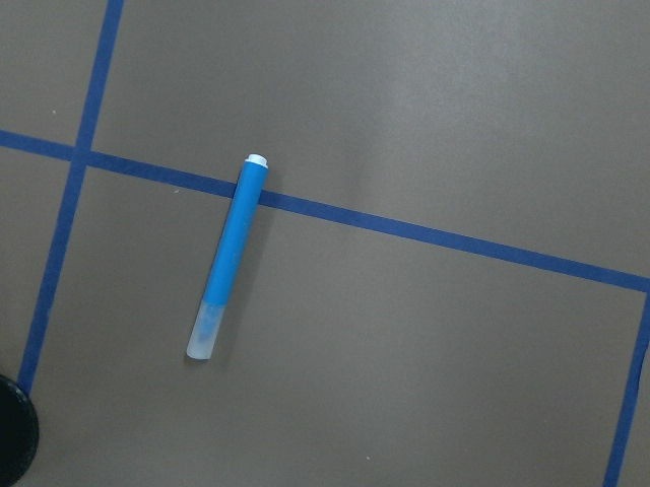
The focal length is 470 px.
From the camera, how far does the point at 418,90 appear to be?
31.3 centimetres

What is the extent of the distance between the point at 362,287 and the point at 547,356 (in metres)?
0.14

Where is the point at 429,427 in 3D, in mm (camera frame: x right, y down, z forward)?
(69, 124, 312)

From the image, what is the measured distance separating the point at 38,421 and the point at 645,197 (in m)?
0.43

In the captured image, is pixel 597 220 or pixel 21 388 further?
pixel 597 220

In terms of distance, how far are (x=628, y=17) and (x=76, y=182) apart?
15.22 inches

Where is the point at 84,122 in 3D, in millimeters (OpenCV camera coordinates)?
(-155, -77, 301)

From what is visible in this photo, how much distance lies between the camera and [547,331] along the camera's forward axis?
1.037 ft

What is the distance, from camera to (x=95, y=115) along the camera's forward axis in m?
0.30

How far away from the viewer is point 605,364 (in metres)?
0.32

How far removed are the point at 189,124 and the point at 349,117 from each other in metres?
0.10

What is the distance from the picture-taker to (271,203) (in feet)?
1.01

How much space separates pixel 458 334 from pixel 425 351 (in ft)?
0.08

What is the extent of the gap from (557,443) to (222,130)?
0.31m

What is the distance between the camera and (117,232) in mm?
302

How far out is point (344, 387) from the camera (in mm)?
309

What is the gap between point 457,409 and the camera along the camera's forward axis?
313 millimetres

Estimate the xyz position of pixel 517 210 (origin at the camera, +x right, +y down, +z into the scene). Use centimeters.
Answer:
(12.9, -2.1, 31.5)

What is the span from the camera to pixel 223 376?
1.000 ft
